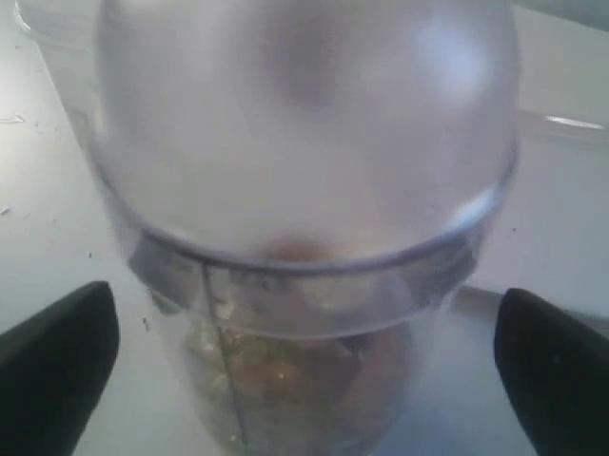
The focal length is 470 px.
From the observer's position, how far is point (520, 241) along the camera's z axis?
265 millimetres

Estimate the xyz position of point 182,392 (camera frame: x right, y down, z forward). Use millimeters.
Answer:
(-54, 83, 211)

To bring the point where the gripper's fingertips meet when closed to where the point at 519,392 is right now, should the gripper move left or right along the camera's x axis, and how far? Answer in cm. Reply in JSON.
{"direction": "right", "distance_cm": 4.8}

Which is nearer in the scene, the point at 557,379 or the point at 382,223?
the point at 557,379

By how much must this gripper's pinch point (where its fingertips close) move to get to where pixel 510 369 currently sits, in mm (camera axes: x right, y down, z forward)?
(48, 5, -7)

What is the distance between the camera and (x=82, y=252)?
0.264 metres

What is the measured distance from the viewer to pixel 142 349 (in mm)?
224

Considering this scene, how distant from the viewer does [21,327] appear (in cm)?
9.1

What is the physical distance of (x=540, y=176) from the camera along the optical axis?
0.306 meters

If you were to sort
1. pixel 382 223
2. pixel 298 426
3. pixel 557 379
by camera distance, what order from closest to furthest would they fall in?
1. pixel 557 379
2. pixel 298 426
3. pixel 382 223

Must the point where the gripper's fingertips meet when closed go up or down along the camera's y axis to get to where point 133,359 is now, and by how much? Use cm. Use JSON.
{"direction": "down", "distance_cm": 3.7}

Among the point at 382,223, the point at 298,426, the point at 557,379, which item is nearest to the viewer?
the point at 557,379

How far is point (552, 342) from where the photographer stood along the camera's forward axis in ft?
0.317

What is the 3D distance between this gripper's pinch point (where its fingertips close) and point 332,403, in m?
0.104

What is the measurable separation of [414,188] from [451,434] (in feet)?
0.499

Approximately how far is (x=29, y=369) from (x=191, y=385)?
0.140 metres

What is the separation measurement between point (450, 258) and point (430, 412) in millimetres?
92

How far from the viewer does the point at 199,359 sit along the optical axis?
0.733 feet

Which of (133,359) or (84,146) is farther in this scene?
(84,146)

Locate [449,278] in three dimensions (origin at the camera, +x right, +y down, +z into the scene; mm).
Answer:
(79, 39, 253)

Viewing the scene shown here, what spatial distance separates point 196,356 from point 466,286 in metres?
0.141

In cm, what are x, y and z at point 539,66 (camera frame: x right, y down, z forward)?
(20.1, -12.0, 40.5)

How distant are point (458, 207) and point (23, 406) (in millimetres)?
258

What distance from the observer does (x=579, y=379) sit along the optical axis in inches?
3.48

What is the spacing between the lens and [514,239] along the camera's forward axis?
26.6cm

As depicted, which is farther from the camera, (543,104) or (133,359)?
(543,104)

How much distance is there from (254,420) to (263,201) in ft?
0.433
